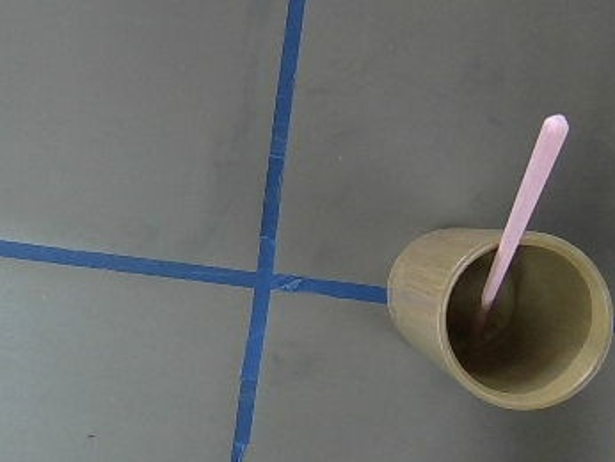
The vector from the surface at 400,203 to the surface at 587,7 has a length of 0.166 metres.
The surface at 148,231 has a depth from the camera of 0.504 metres.
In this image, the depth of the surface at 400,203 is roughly 0.515 metres.
